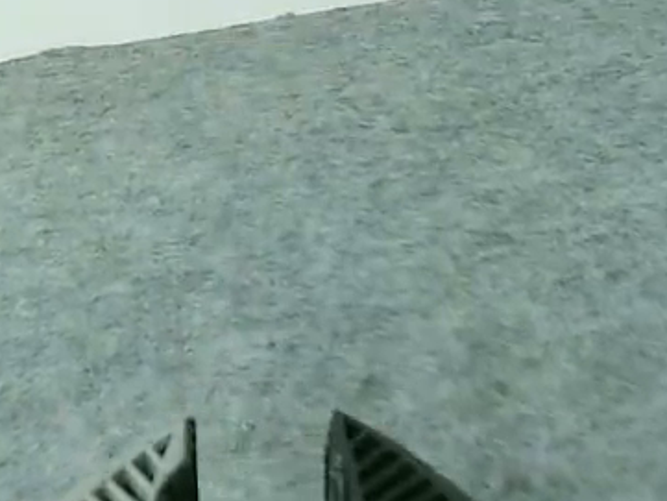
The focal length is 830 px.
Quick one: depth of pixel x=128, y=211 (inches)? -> around 11.6in
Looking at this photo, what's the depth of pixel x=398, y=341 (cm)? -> around 23.8cm
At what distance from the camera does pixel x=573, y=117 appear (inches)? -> around 12.3in
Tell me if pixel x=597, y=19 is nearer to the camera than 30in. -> yep
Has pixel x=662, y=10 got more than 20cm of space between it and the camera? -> yep
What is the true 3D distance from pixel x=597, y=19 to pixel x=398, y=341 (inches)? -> around 7.7in
